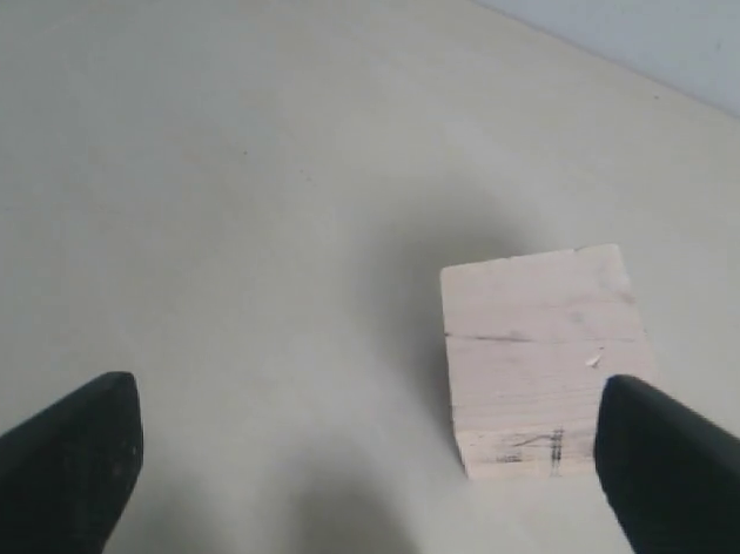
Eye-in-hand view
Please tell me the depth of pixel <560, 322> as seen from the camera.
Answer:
About 9.8 inches from the camera.
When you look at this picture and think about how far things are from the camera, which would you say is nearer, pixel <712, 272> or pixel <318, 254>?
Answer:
Pixel <712, 272> is closest.
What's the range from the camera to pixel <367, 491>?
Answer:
Looks like 11.9 inches.
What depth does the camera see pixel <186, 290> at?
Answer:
Roughly 15.9 inches.
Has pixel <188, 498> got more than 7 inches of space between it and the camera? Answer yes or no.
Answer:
yes
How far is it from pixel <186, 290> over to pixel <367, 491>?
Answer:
roughly 7.5 inches
